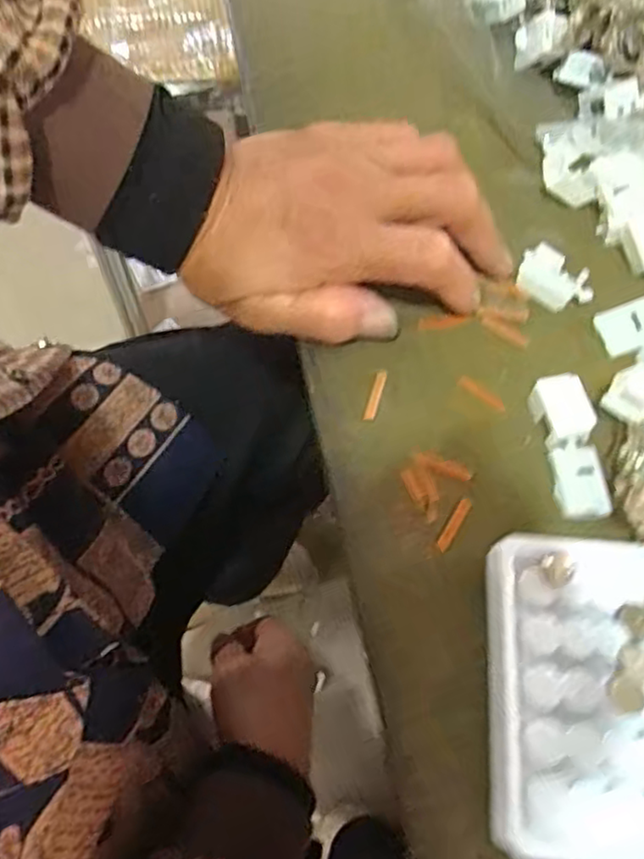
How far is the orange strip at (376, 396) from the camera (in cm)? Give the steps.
Opposite edges: (383, 370), (367, 421)
Actual size ≈ 2.2 cm
Size in the image = √((383 − 367)² + (421 − 370)²) = 53 px
Focal length ≈ 670 px
Depth = focal length × actual size / size in the image = 670 × 2.2 / 53 = 27.8 cm
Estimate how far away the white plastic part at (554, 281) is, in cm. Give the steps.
Opposite edges: (523, 255), (592, 299)
Actual size ≈ 3.6 cm
Size in the image = √((592 − 523)² + (299 − 255)²) = 82 px
Depth = focal length × actual size / size in the image = 670 × 3.6 / 82 = 29.4 cm
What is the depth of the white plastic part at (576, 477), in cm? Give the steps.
Opposite edges: (570, 444), (587, 519)
Actual size ≈ 3.0 cm
Size in the image = √((587 − 570)² + (519 − 444)²) = 77 px
Depth = focal length × actual size / size in the image = 670 × 3.0 / 77 = 26.1 cm
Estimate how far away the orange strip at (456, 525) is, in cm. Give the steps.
Opposite edges: (468, 498), (438, 551)
Actual size ≈ 2.3 cm
Size in the image = √((468 − 438)² + (551 − 498)²) = 61 px
Depth = focal length × actual size / size in the image = 670 × 2.3 / 61 = 25.3 cm
